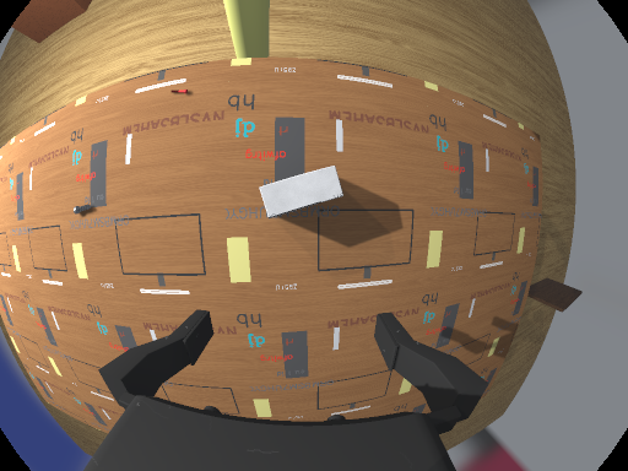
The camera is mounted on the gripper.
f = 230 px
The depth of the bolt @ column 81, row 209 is 0.223 meters.
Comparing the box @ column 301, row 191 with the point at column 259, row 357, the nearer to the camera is the box @ column 301, row 191.
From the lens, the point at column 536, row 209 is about 0.391 meters away.
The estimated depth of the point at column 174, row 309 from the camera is 0.286 meters.
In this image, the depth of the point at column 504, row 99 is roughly 1.357 meters.
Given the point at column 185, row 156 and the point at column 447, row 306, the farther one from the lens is the point at column 447, row 306.
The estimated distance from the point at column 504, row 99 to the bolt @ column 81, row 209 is 2.743 meters.
